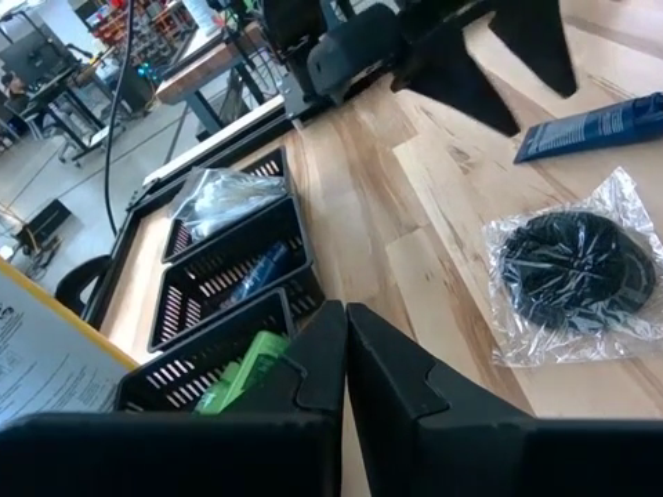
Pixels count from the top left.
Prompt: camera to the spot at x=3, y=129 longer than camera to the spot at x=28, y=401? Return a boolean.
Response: True

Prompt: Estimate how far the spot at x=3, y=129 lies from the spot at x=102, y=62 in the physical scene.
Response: The distance is about 127.6 centimetres.

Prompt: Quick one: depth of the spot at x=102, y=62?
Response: It's roughly 479.6 centimetres from the lens.

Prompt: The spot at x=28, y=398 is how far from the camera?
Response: Looks like 29.6 centimetres.

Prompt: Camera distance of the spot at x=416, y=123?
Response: It's about 50.7 centimetres away.

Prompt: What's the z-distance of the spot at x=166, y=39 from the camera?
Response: The camera is 482.9 centimetres from the spot at x=166, y=39.

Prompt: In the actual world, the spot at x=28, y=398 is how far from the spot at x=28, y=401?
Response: That's roughly 0.2 centimetres.

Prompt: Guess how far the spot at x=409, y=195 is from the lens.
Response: Roughly 42.2 centimetres from the viewpoint.

